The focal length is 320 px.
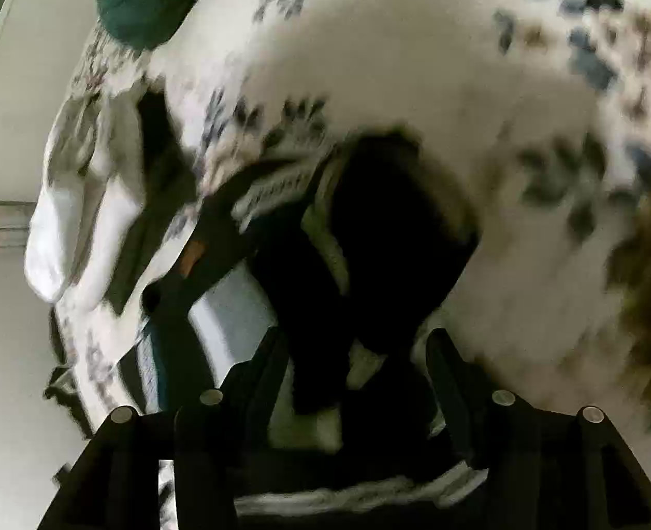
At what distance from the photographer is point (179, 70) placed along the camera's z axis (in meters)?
0.313

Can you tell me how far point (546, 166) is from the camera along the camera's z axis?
0.141 meters

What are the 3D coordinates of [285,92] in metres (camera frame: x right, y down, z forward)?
(-0.034, -0.137, 0.228)

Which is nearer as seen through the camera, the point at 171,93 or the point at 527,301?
the point at 527,301

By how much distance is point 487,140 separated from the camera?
0.158 m

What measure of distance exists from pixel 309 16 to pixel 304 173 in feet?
0.503

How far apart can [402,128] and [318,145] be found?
0.199ft

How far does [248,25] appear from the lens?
0.254 m

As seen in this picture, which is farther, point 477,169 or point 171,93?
point 171,93

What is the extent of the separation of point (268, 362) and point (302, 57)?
23.3 cm

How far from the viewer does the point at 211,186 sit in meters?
0.274

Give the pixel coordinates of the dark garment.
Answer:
(385, 232)

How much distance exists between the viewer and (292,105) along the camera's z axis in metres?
0.225

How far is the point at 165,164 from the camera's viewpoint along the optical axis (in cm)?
29.9

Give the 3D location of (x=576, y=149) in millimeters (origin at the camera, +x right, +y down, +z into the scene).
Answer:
(139, -65, 130)

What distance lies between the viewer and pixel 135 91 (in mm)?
338

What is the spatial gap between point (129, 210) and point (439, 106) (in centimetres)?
28.7

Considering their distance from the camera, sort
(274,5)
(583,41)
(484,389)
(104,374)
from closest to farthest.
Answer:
(484,389), (583,41), (274,5), (104,374)
